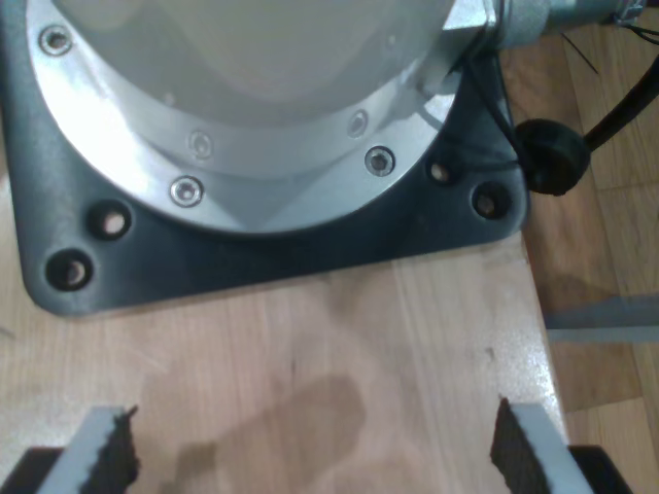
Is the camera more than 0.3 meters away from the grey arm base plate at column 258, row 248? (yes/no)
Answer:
No
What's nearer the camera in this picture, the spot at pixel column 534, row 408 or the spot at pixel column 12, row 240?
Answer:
The spot at pixel column 534, row 408
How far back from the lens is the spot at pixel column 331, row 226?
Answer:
0.17 meters
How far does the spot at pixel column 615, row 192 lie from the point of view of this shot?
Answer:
1.01 meters
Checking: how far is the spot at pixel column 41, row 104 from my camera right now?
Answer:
0.17 meters
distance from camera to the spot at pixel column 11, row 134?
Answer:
0.18 meters
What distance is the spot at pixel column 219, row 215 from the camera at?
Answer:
0.16 meters
